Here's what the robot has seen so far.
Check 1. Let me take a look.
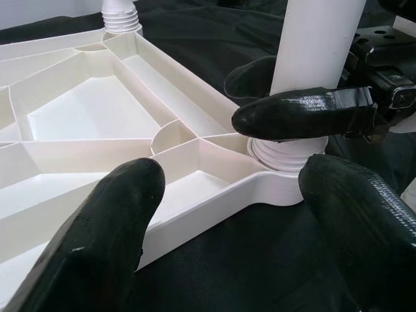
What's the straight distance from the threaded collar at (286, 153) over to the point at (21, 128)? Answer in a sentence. The straight-line distance between the threaded collar at (286, 153) and the point at (21, 128) is 20.4 centimeters.
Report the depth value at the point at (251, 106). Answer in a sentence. In this image, the depth of the point at (251, 106) is roughly 13.1 centimeters.
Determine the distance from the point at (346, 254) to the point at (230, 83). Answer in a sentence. The actual distance between the point at (346, 254) and the point at (230, 83) is close to 14.2 centimeters.
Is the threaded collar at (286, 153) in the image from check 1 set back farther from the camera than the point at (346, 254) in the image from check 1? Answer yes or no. Yes.
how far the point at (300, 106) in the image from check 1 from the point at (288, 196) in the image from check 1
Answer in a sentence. A string stretched from the point at (300, 106) in the image from check 1 to the point at (288, 196) in the image from check 1 would measure 6.3 centimeters.
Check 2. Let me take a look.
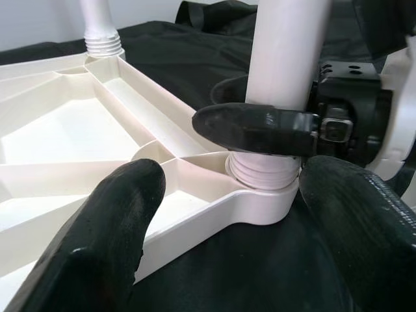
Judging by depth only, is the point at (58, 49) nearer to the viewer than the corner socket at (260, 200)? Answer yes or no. No.
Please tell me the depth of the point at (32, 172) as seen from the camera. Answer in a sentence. The z-distance from the camera to the point at (32, 172) is 17.4 centimeters.
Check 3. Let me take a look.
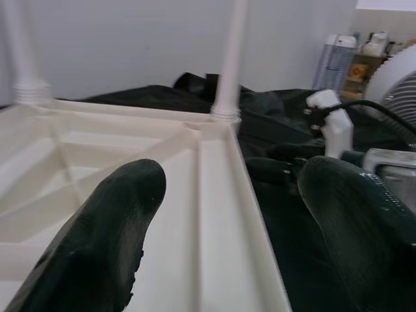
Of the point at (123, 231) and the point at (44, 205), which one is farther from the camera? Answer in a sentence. Of the point at (44, 205) and the point at (123, 231), the one sitting further away is the point at (44, 205).
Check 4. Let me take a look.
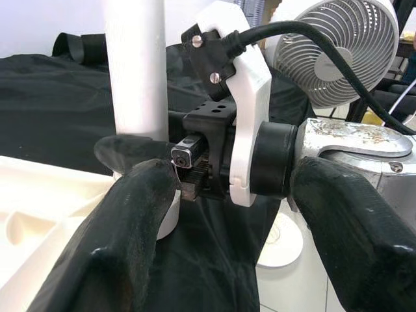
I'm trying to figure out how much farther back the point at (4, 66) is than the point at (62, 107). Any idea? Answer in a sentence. Relative to the camera, the point at (4, 66) is deeper than the point at (62, 107) by 10.3 centimeters.
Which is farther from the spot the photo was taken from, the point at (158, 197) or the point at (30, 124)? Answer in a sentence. Comparing the point at (30, 124) and the point at (158, 197), the more distant object is the point at (30, 124).
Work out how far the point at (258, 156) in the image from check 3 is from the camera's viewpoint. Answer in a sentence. Seen from the camera, the point at (258, 156) in the image from check 3 lies at a depth of 37.6 centimeters.
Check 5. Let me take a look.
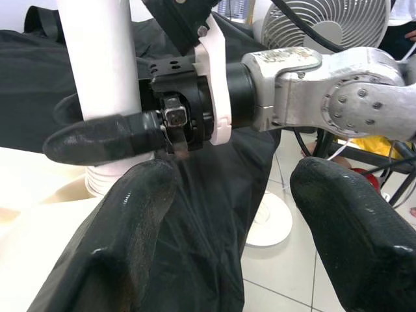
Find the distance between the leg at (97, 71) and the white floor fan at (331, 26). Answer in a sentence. From the leg at (97, 71) to the white floor fan at (331, 26) it is 41.6 centimeters.
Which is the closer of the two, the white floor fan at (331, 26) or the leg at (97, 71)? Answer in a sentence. From the camera's viewpoint, the closer of the white floor fan at (331, 26) and the leg at (97, 71) is the leg.
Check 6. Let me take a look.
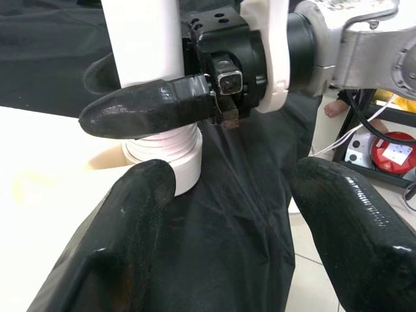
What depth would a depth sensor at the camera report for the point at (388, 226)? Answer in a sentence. From the lens, the point at (388, 226) is about 5.9 centimeters away.
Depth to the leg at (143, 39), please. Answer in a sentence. Along the camera's viewing axis, the leg at (143, 39) is 12.6 centimeters out.
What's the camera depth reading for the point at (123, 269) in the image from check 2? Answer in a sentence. The z-distance from the camera to the point at (123, 269) in the image from check 2 is 6.6 centimeters.
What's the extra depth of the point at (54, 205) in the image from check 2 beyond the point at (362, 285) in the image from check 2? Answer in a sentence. The additional distance from the camera to the point at (54, 205) in the image from check 2, beyond the point at (362, 285) in the image from check 2, is 10.8 centimeters.
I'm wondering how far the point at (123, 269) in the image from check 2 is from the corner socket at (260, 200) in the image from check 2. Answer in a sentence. The vector from the corner socket at (260, 200) in the image from check 2 to the point at (123, 269) in the image from check 2 has a length of 11.3 centimeters.
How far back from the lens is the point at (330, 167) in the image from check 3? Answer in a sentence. The range from the camera to the point at (330, 167) in the image from check 3 is 8.5 centimeters.
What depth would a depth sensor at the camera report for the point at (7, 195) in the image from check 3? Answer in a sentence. The camera sees the point at (7, 195) in the image from check 3 at a depth of 22.9 centimeters.
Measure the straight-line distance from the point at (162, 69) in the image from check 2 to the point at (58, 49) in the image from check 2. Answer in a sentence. The estimated distance from the point at (58, 49) in the image from check 2 to the point at (162, 69) in the image from check 2 is 18.9 centimeters.
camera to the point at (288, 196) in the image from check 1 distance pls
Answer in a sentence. The estimated depth of the point at (288, 196) in the image from check 1 from the camera is 16.3 centimeters.
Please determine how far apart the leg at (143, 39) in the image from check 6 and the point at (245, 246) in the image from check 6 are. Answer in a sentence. The direct distance between the leg at (143, 39) in the image from check 6 and the point at (245, 246) in the image from check 6 works out to 12.3 centimeters.
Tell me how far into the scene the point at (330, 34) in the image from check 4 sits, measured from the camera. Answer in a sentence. The estimated depth of the point at (330, 34) in the image from check 4 from the camera is 46.7 centimeters.
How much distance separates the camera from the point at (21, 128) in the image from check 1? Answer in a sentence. Along the camera's viewing axis, the point at (21, 128) in the image from check 1 is 21.0 centimeters out.
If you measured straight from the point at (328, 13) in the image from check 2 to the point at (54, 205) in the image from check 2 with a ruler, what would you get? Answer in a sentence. distance from the point at (328, 13) in the image from check 2 to the point at (54, 205) in the image from check 2 is roughly 19.4 centimeters
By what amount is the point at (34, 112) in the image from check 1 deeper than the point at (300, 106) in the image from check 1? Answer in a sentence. The front-to-back separation from the point at (300, 106) in the image from check 1 back to the point at (34, 112) in the image from check 1 is 11.8 centimeters.
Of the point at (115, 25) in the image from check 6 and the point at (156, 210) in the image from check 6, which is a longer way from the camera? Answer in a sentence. Between the point at (115, 25) in the image from check 6 and the point at (156, 210) in the image from check 6, the more distant from the lens is the point at (115, 25) in the image from check 6.
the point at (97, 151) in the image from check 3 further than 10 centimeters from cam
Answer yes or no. Yes.
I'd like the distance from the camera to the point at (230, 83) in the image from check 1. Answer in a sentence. The estimated depth of the point at (230, 83) in the image from check 1 from the camera is 18.7 centimeters.
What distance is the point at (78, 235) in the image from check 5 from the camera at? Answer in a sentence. Measured from the camera, the point at (78, 235) in the image from check 5 is 6.2 centimeters away.
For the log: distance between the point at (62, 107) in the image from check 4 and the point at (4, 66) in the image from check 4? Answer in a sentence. A string stretched from the point at (62, 107) in the image from check 4 to the point at (4, 66) in the image from check 4 would measure 21.1 centimeters.
